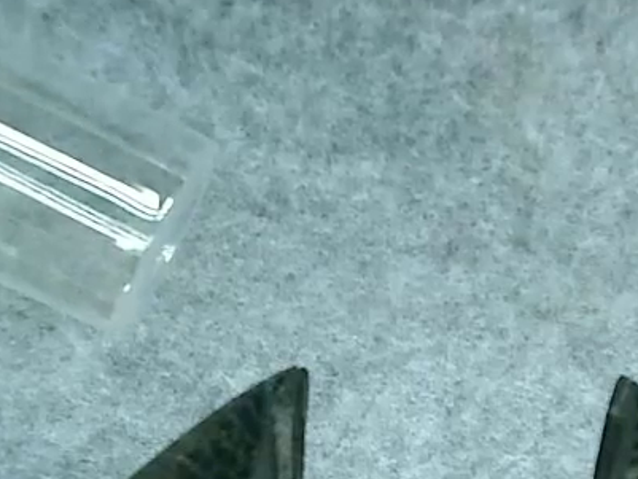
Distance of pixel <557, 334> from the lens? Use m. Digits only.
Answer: 0.167
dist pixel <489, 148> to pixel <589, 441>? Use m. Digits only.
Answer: 0.080
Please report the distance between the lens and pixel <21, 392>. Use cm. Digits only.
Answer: 17.5
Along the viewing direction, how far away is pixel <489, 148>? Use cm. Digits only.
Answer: 15.4
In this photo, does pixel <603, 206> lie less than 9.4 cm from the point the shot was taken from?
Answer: No
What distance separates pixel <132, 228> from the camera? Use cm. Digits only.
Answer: 16.2
